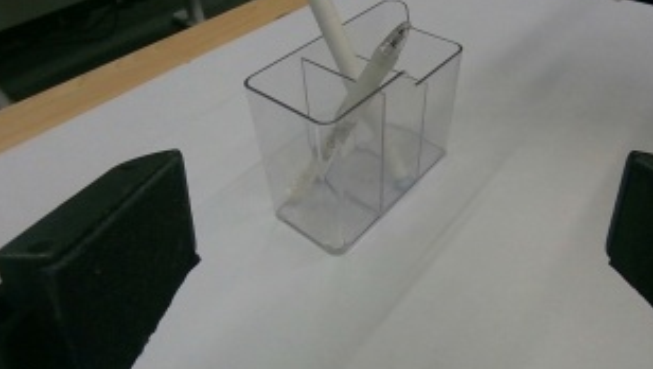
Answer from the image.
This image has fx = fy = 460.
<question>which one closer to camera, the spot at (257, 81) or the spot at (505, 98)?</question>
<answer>The spot at (257, 81).</answer>
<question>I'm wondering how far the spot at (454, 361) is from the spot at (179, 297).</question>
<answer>15.6 cm.</answer>
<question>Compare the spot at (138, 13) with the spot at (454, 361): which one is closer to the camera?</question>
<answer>The spot at (454, 361).</answer>
